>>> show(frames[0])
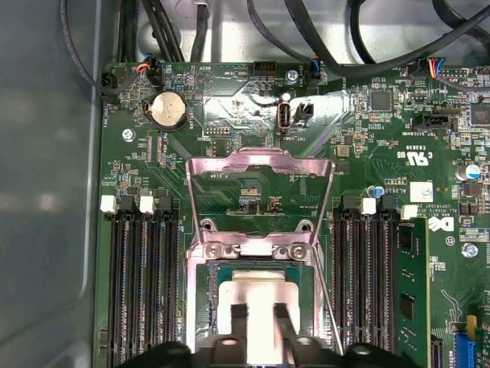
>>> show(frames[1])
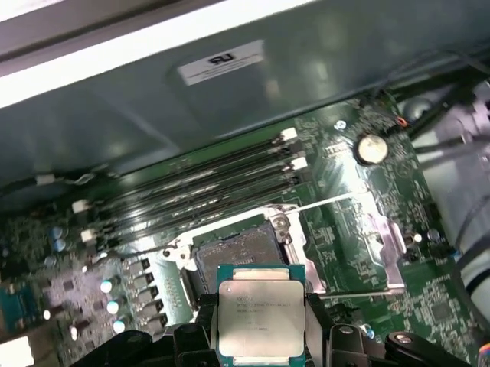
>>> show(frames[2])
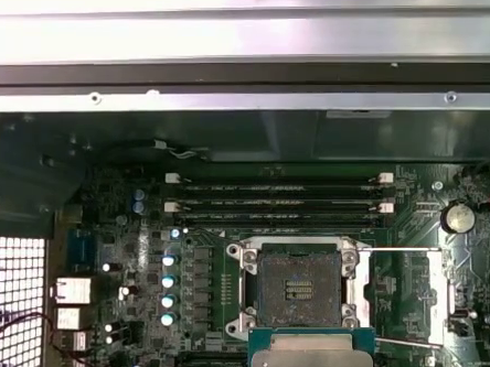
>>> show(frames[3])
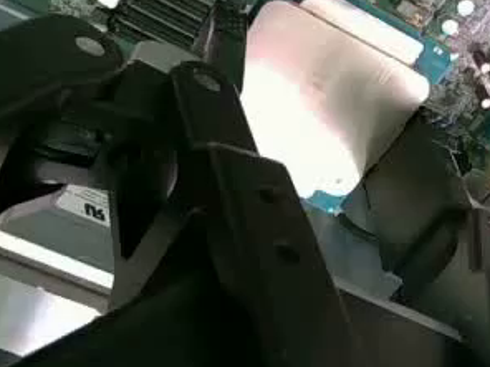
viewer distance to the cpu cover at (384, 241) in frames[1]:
210 millimeters
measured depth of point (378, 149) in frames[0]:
184 millimeters
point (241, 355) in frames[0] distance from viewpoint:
97 millimeters
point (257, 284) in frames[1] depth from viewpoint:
151 millimeters
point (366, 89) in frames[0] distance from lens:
187 millimeters
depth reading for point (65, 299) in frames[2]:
292 millimeters
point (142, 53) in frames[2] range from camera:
354 millimeters
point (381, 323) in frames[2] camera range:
293 millimeters
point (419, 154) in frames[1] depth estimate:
229 millimeters
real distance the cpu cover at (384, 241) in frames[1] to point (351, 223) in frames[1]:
25 millimeters
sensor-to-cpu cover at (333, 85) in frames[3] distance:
150 millimeters
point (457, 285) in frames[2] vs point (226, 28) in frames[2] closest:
point (457, 285) in frames[2]
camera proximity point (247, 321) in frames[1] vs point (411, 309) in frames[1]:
point (247, 321) in frames[1]
